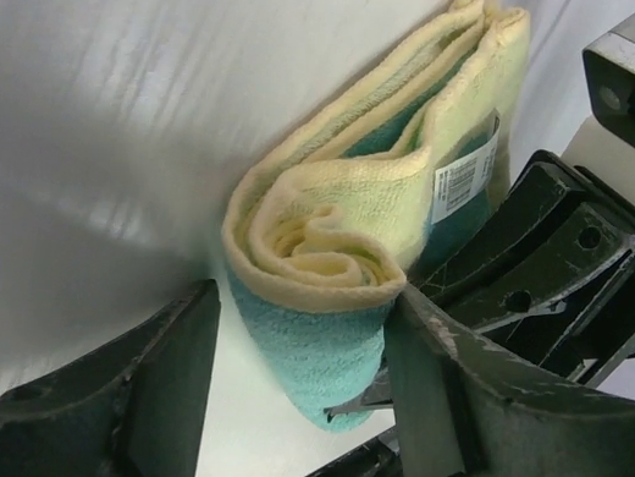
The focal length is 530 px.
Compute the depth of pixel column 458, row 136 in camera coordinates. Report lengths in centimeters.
17.9

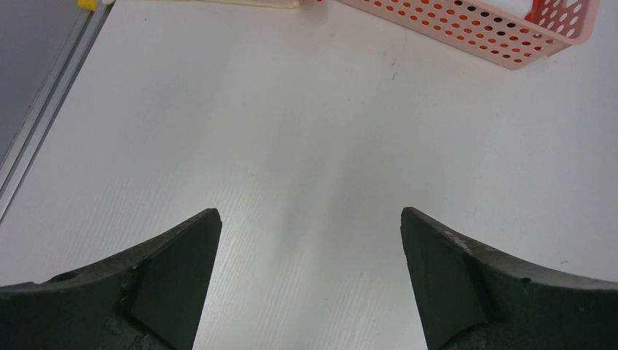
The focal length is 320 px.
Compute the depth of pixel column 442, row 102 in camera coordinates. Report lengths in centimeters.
37.5

